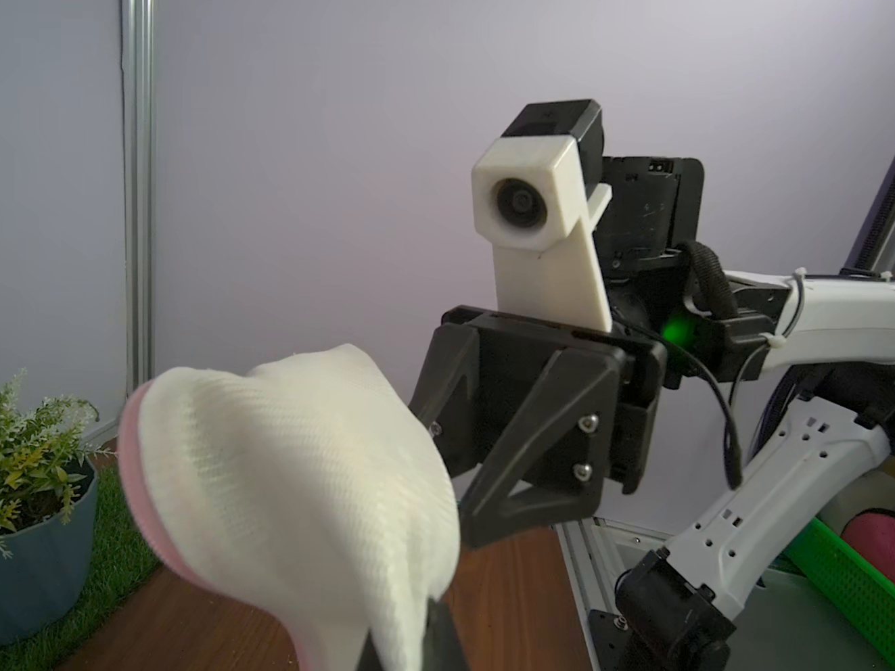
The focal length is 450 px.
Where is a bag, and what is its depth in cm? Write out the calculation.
Position in the image: (293, 476)
Edges: (196, 369), (421, 659)
Apparent size = √((421 - 196)² + (659 - 369)²) = 367 px
Actual size ≈ 6.8 cm
Depth = focal length · actual size / apparent size = 450 · 6.8 / 367 = 8.3 cm
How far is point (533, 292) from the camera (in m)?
0.201
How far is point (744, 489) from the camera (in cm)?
41.6
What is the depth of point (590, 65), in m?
0.540
